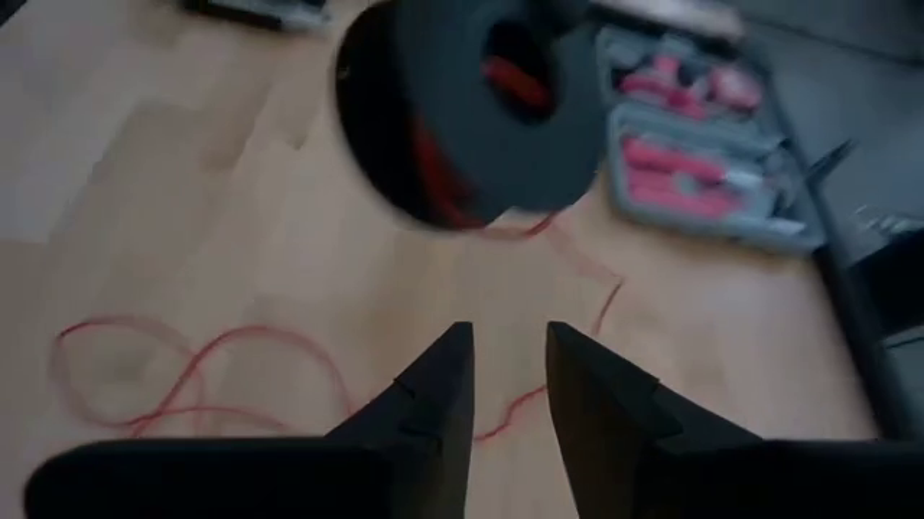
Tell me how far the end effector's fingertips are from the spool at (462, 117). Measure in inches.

2.0

